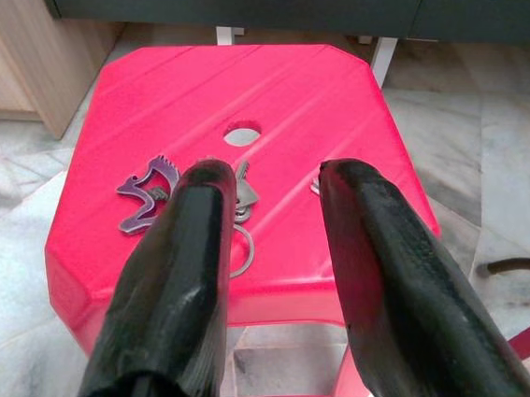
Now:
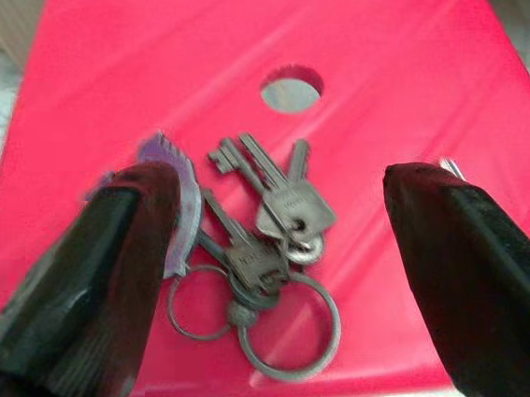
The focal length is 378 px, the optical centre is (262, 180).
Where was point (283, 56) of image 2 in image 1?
[239, 113]
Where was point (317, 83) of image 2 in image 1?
[258, 129]
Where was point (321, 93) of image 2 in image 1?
[260, 134]
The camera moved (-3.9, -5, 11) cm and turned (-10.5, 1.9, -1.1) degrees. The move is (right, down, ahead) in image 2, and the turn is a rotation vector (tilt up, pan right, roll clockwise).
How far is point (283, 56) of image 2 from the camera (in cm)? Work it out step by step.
Match in image 1: (239, 113)
Lens distortion: small
Without the rotation = (239, 113) rotated by (10.5, -1.9, 1.1) degrees = (227, 37)
Parallax in x = 227 - 283 = -56 px
Pixels from centre = 227 - 262 = -35 px
Depth = (focal length * move right - pixels from centre * move ahead) / parallax = (378 * (-3.9) - (-35) * 11) / (-56) = (-1474.2 - (-385)) / (-56) = -1089.2 / (-56) = 19.4 cm
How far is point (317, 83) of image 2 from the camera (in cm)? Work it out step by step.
Match in image 1: (258, 129)
Lens distortion: small
Without the rotation = (258, 129) rotated by (10.5, -1.9, 1.1) degrees = (247, 56)
Parallax in x = 247 - 317 = -70 px
Pixels from centre = 247 - 262 = -15 px
Depth = (focal length * move right - pixels from centre * move ahead) / parallax = (378 * (-3.9) - (-15) * 11) / (-70) = (-1474.2 - (-165)) / (-70) = -1309.2 / (-70) = 18.7 cm
